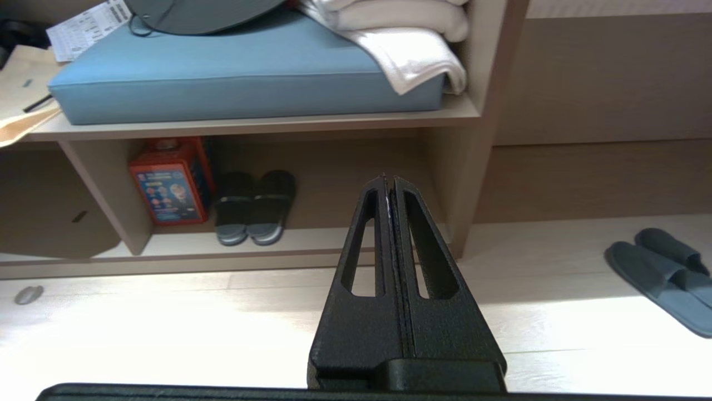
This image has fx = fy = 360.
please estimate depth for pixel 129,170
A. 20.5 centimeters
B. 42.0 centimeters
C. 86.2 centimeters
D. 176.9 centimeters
C
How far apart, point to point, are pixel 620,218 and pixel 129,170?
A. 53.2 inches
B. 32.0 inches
A
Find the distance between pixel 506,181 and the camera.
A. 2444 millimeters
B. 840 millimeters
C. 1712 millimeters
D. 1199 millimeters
D
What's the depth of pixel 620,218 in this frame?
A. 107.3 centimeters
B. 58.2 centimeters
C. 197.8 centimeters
A
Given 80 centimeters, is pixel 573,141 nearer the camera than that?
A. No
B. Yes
A
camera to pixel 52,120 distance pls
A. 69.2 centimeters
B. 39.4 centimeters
A
